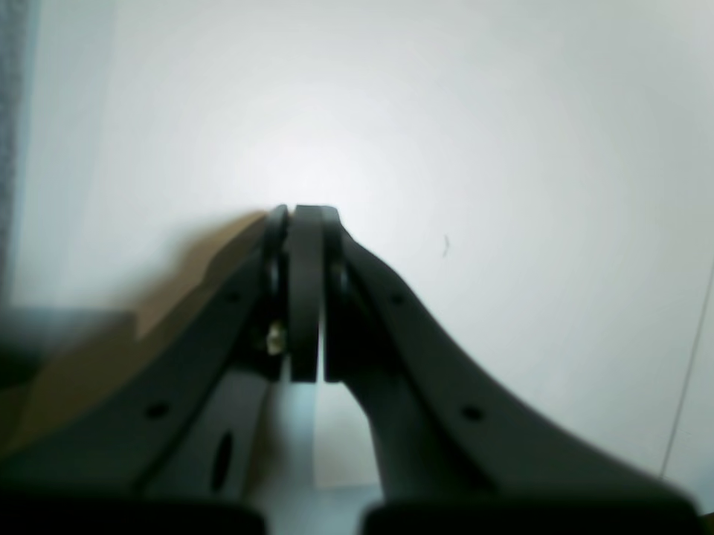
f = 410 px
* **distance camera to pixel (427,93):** 0.135 meters
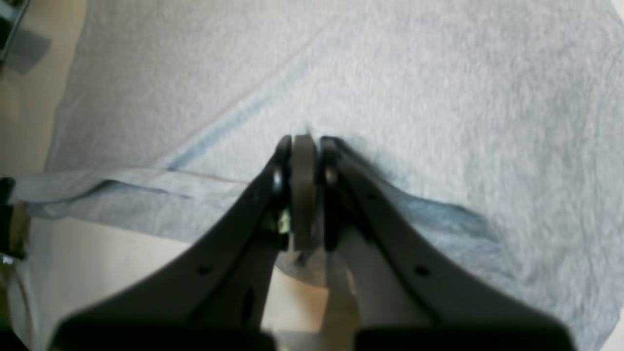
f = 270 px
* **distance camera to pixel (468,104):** 0.212 meters
